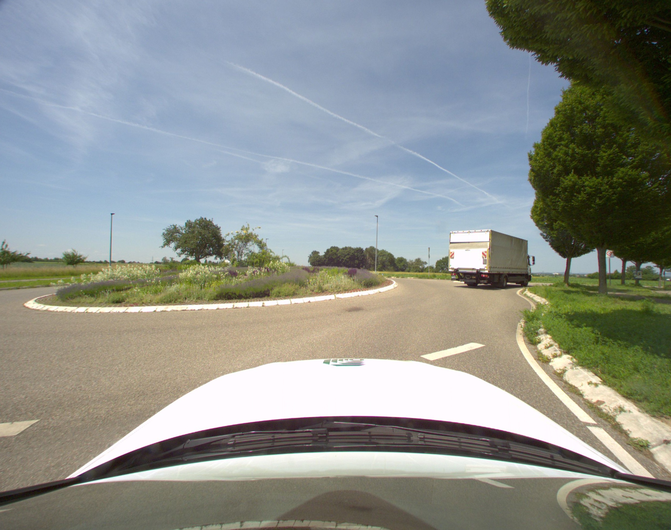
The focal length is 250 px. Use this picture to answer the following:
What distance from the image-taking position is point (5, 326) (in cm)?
673

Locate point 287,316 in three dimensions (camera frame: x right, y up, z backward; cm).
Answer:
(-155, -153, -740)

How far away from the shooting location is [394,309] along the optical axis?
8434 mm

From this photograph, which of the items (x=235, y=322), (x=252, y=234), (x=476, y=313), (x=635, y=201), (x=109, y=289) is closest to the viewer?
(x=235, y=322)

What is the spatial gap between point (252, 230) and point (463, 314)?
1750 cm

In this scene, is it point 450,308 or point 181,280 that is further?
point 181,280

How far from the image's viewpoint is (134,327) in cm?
624

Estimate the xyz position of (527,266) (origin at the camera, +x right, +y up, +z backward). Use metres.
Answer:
(14.29, -0.20, -19.17)

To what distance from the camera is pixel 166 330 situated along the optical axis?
236 inches

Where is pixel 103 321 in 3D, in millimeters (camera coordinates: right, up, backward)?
(-6769, -1620, -7167)

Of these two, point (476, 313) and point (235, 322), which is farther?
point (476, 313)

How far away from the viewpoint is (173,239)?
171 feet

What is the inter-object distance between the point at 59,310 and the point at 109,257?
31541 mm

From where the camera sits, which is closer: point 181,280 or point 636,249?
point 181,280

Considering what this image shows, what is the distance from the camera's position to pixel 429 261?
31275 millimetres

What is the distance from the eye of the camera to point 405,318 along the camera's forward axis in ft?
23.1

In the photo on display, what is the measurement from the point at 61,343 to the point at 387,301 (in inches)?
356

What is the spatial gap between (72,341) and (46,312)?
6.00 m

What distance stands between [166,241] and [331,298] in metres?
56.6

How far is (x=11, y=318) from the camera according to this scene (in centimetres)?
780

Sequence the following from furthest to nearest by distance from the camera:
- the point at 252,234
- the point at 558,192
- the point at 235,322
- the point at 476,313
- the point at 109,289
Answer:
the point at 252,234 > the point at 109,289 > the point at 558,192 > the point at 476,313 > the point at 235,322

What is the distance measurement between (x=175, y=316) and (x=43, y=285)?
76.5 ft

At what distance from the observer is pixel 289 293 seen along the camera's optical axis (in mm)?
10706
